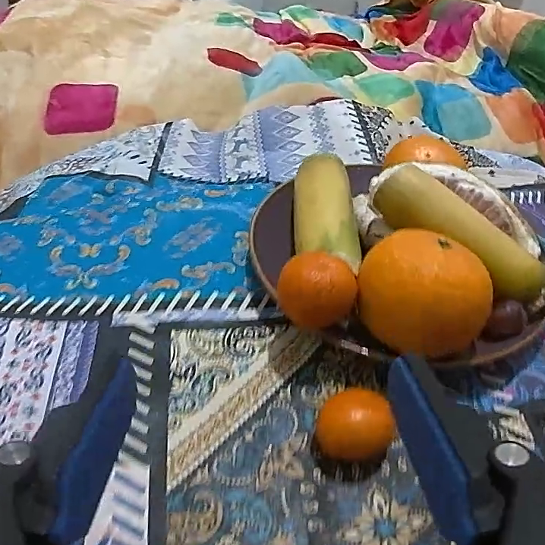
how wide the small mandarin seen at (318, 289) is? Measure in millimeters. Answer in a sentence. The real-world width of the small mandarin seen at (318, 289) is close to 37 millimeters.
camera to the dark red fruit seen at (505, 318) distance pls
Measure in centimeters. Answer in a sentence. Measured from the camera, the dark red fruit seen at (505, 318) is 21.8 centimeters away.
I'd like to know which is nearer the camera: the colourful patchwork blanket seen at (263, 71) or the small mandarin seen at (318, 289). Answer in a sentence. Comparing the colourful patchwork blanket seen at (263, 71) with the small mandarin seen at (318, 289), the nearer to the camera is the small mandarin.
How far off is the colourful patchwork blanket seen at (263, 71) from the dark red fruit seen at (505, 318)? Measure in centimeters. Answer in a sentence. The 3D distance between the dark red fruit seen at (505, 318) and the colourful patchwork blanket seen at (263, 71) comes to 48.6 centimeters.
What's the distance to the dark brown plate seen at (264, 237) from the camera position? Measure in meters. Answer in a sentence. The z-distance from the camera to the dark brown plate seen at (264, 237) is 0.281 meters.
